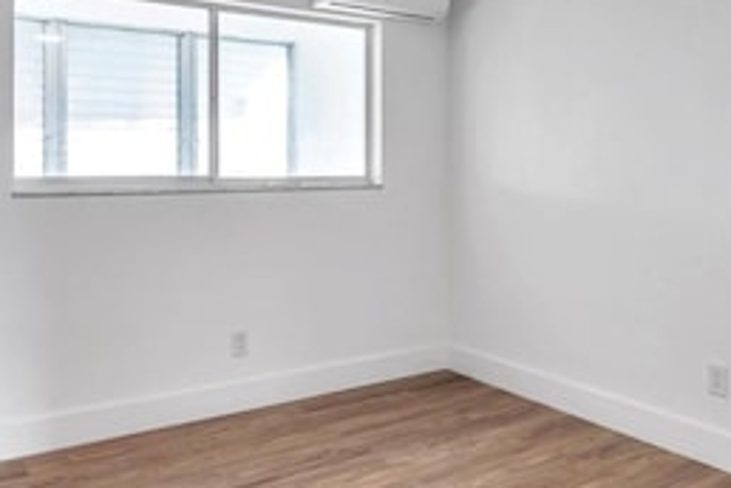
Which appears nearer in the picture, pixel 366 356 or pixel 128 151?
pixel 128 151

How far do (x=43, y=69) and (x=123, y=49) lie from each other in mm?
370

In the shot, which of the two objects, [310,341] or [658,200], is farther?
[310,341]

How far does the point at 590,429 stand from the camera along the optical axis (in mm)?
3606

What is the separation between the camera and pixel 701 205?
3149 millimetres

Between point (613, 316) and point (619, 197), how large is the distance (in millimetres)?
558

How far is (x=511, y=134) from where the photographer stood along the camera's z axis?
405cm

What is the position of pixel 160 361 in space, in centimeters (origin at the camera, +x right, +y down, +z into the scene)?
(-95, 52, 365)

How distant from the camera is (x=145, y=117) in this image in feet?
11.9

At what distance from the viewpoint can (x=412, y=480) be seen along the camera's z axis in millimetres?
3068

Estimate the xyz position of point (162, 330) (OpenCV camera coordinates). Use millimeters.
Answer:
(-938, 379, 3643)

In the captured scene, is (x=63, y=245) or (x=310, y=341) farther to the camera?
(x=310, y=341)

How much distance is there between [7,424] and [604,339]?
2645 mm

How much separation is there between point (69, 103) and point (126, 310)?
0.97 m

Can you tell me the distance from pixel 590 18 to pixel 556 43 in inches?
9.2

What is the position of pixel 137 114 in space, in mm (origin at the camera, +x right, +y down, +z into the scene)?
(-1079, -629, 3598)

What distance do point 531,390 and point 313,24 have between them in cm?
227

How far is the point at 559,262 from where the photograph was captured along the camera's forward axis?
3839 mm

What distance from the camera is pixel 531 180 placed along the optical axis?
3955 mm

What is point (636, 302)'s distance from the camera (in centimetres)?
348

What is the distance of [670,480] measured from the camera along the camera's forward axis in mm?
3056
